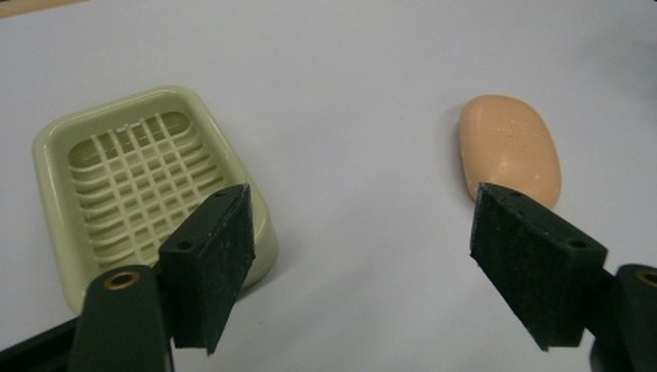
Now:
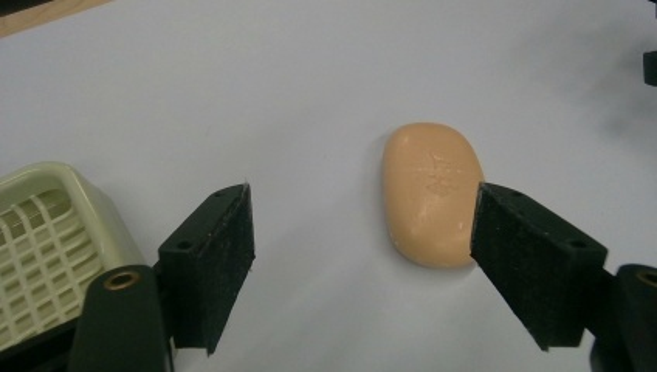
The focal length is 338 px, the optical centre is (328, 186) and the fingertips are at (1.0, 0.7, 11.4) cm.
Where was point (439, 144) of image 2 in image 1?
[514, 112]
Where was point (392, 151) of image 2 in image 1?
[470, 114]
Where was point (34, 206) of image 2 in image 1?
[157, 124]
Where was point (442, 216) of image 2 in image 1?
[521, 167]
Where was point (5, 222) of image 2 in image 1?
[133, 133]
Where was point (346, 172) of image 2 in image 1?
[423, 132]
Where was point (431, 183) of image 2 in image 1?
[509, 141]
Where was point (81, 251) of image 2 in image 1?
[199, 163]
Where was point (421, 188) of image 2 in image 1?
[501, 143]
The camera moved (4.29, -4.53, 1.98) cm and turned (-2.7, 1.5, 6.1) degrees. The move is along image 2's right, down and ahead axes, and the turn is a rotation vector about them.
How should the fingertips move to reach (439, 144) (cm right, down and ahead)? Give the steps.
In image 1: (514, 112)
Lens distortion: small
With the camera's turn undone = (514, 112) rotated by (2.7, -1.5, -6.1) degrees = (495, 77)
Disparity in y = 77 − 144 = -67 px
Pixels from centre = 77 − 186 = -109 px
Depth = (focal length × move down − pixels from centre × move ahead) / disparity = (338 × (-4.53) − (-109) × 1.98) / (-67) = (-1531.14 − (-215.82)) / (-67) = -1315.32 / (-67) = 19.6 cm
Right of the camera = (x − centre x) × depth / focal length = (439 − 328) × 19.6 / 338 = 6.4 cm
Down from the camera = (y − centre y) × depth / focal length = (144 − 186) × 19.6 / 338 = -2.4 cm
From the fingertips = (right, down, depth) − fingertips = (6.4, -2.4, 19.6) − (1.0, 0.7, 11.4) = (5.4, -3.1, 8.2) cm
Would closing now pinch that exact spot? no
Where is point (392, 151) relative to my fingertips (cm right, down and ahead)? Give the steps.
In image 1: (470, 114)
Lens distortion: small
With the camera's turn undone = (470, 114) rotated by (2.7, -1.5, -6.1) degrees = (452, 84)
Disparity in y = 84 − 151 = -67 px
Pixels from centre = 84 − 186 = -102 px
Depth = (focal length × move down − pixels from centre × move ahead) / disparity = (338 × (-4.53) − (-102) × 1.98) / (-67) = (-1531.14 − (-201.96)) / (-67) = -1329.18 / (-67) = 19.8 cm
Right of the camera = (x − centre x) × depth / focal length = (392 − 328) × 19.8 / 338 = 3.7 cm
Down from the camera = (y − centre y) × depth / focal length = (151 − 186) × 19.8 / 338 = -2.1 cm
From the fingertips = (right, down, depth) − fingertips = (3.7, -2.1, 19.8) − (1.0, 0.7, 11.4) = (2.7, -2.8, 8.4) cm
Would closing now pinch that exact spot? no
